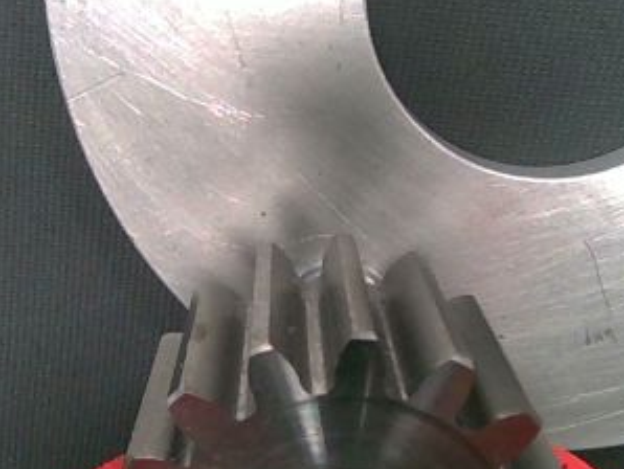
* **the shiny disc near x=210, y=49 depth from viewpoint:** 4.3 in
* **estimated 3D distance, the spot at pixel x=53, y=304 to the shiny disc near x=210, y=49:** 1.9 in
* **the spot at pixel x=135, y=122 camera distance:** 4.4 in
* **real distance the spot at pixel x=426, y=97 to the spot at pixel x=539, y=122:** 0.6 in
